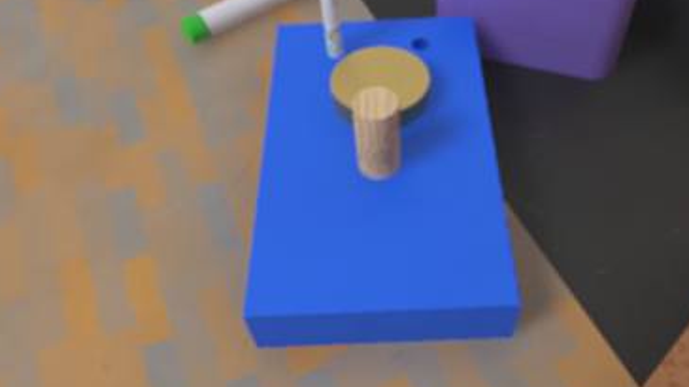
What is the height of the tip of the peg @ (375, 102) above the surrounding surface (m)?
0.037
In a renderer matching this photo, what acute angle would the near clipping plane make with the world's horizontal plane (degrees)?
39
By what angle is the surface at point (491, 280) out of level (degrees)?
0
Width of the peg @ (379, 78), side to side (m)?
0.047
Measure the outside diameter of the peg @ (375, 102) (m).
0.019
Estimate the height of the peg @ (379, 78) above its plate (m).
0.012
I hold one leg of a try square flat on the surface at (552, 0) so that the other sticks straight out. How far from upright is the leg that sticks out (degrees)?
90
